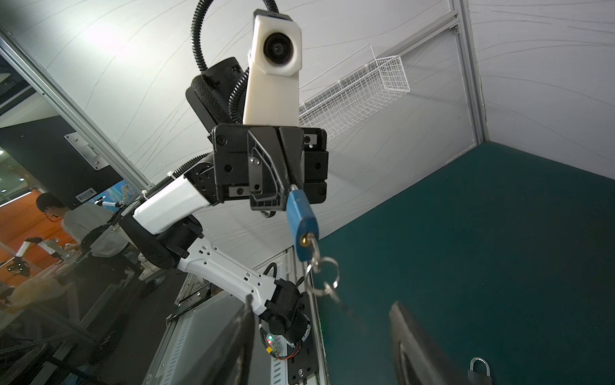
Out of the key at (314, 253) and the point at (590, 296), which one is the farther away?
The point at (590, 296)
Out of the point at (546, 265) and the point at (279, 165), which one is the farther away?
The point at (546, 265)
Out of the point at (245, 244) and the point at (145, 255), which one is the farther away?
The point at (245, 244)
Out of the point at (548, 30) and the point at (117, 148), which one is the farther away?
The point at (117, 148)
